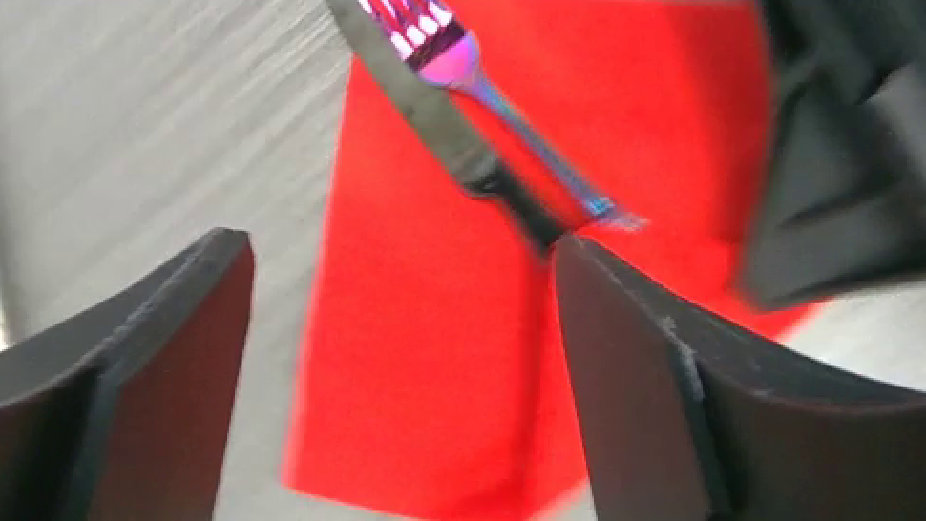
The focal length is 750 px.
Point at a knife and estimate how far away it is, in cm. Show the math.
Pixel: (463, 149)
Opposite edges: (412, 127), (448, 96)
Apparent size = sqrt((448 - 412)^2 + (127 - 96)^2) = 48 px
Actual size: about 1.8 cm
Distance = focal length * actual size / apparent size = 750 * 1.8 / 48 = 28.1 cm
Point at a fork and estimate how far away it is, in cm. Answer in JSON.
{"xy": [432, 42], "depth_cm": 29.1}
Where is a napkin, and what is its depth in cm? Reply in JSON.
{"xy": [432, 401], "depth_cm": 27.2}
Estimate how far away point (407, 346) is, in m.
0.277
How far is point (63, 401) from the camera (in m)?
0.072
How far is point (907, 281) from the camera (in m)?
0.192
